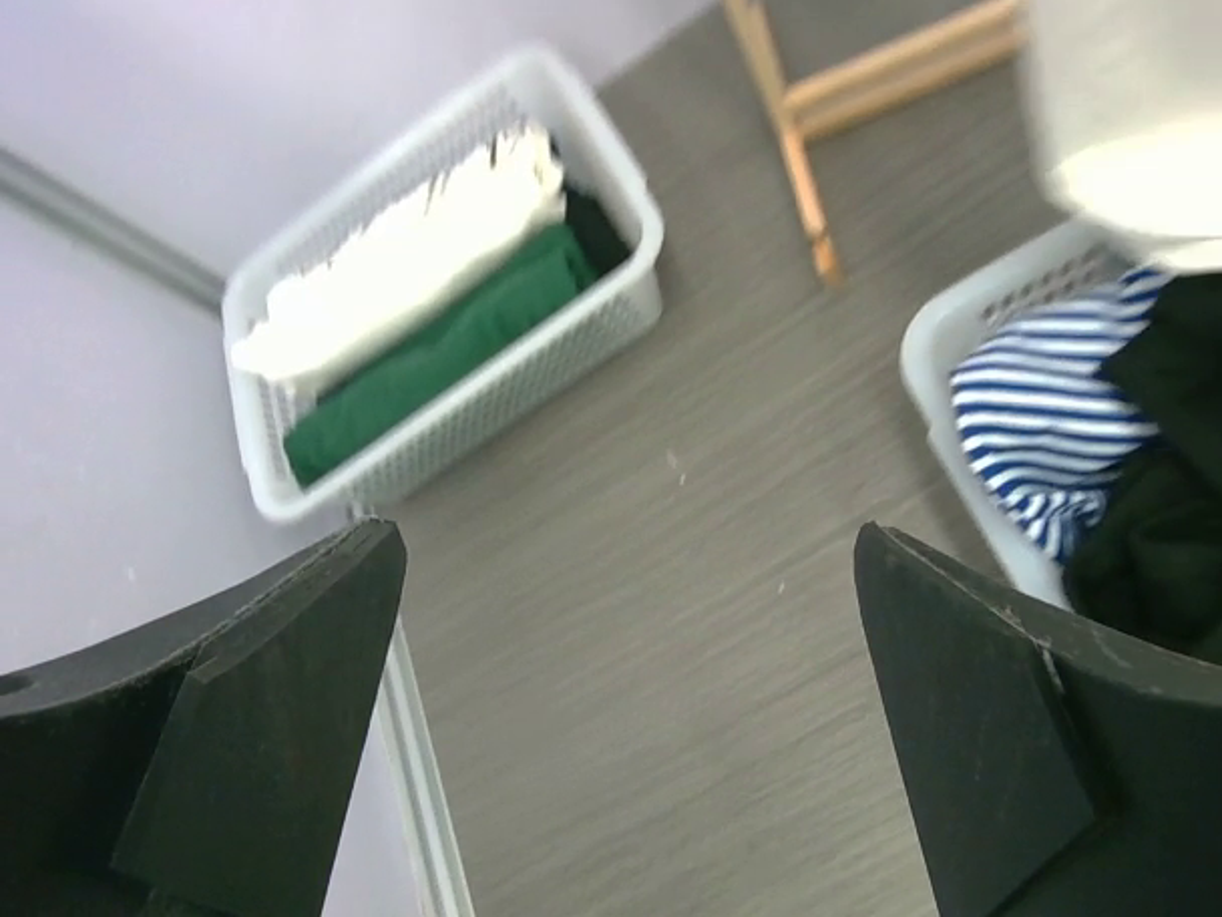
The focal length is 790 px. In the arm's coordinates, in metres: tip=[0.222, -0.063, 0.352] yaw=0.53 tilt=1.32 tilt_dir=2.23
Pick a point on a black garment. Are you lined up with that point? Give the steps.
Black garment: pixel (1180, 566)
Spot straight below the gripper: (895, 697)
Error right in the picture ≈ 0.126 m
Error up in the picture ≈ 0.029 m
Picture right, in the arm's axes = (cos(yaw), sin(yaw)) = (cos(0.53), sin(0.53)) = (0.863, 0.506)
Picture up, in the arm's axes = (-sin(yaw), cos(yaw)) = (-0.506, 0.863)
Move = error right · picture right + error up · picture up = 0.126 · (0.863, 0.506) + 0.029 · (-0.506, 0.863) = (0.094, 0.089) m
New position = tip + move = (0.222, -0.063) + (0.094, 0.089) = (0.316, 0.026) m
Distance to move = √(0.094² + 0.089²) = 0.129 m
Lined up (within 0.02 m)? 0.129 ≥ 0.02, so no
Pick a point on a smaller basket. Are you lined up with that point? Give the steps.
Smaller basket: pixel (1066, 262)
Spot straight below the gripper: (895, 697)
Error right in the picture ≈ 0.119 m
Error up in the picture ≈ 0.190 m
Picture right, in the arm's axes = (cos(yaw), sin(yaw)) = (cos(0.53), sin(0.53)) = (0.863, 0.506)
Picture up, in the arm's axes = (-sin(yaw), cos(yaw)) = (-0.506, 0.863)
Move = error right · picture right + error up · picture up = 0.119 · (0.863, 0.506) + 0.190 · (-0.506, 0.863) = (0.007, 0.224) m
New position = tip + move = (0.222, -0.063) + (0.007, 0.224) = (0.229, 0.161) m
Distance to move = √(0.007² + 0.224²) = 0.224 m
Lined up (within 0.02 m)? 0.224 ≥ 0.02, so no
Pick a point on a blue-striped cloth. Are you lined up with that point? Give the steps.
Blue-striped cloth: pixel (1048, 429)
Spot straight below the gripper: (895, 697)
Error right in the picture ≈ 0.092 m
Error up in the picture ≈ 0.092 m
Picture right, in the arm's axes = (cos(yaw), sin(yaw)) = (cos(0.53), sin(0.53)) = (0.863, 0.506)
Picture up, in the arm's axes = (-sin(yaw), cos(yaw)) = (-0.506, 0.863)
Move = error right · picture right + error up · picture up = 0.092 · (0.863, 0.506) + 0.092 · (-0.506, 0.863) = (0.033, 0.126) m
New position = tip + move = (0.222, -0.063) + (0.033, 0.126) = (0.255, 0.063) m
Distance to move = √(0.033² + 0.126²) = 0.130 m
Lined up (within 0.02 m)? 0.130 ≥ 0.02, so no
